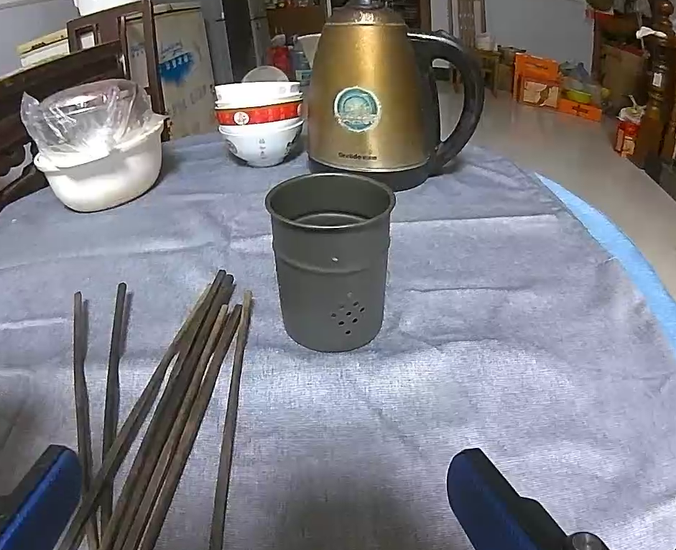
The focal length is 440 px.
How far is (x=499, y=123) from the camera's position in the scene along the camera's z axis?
2.972 m

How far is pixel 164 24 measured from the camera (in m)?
1.775

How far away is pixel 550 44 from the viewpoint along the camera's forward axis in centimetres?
382.5

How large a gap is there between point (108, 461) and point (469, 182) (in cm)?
50.5

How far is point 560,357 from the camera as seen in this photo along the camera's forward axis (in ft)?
0.980

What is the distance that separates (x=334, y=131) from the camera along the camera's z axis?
488 mm

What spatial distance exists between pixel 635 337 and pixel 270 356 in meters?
0.301

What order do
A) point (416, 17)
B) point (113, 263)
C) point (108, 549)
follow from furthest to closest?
point (416, 17) > point (113, 263) > point (108, 549)

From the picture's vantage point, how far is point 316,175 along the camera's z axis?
1.004 ft

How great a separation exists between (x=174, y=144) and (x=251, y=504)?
644mm

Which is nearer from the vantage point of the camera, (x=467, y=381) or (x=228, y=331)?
(x=467, y=381)

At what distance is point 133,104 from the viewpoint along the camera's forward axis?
0.484 meters

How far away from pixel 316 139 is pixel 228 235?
17.0 centimetres

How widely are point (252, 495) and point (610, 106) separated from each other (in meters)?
4.768

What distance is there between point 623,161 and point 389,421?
3190 millimetres

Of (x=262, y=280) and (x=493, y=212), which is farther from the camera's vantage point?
(x=493, y=212)

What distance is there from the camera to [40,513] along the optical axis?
68mm

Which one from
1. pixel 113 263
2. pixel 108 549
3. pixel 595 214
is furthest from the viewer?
pixel 595 214

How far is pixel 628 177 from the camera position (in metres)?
2.314

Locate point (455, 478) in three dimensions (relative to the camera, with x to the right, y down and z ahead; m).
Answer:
(0.032, 0.051, 0.103)

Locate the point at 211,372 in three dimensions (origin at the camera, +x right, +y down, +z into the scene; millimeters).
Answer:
(-84, 65, 281)

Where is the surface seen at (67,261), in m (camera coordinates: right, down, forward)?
(-0.289, -0.020, 0.412)

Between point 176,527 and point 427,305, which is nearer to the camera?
point 176,527
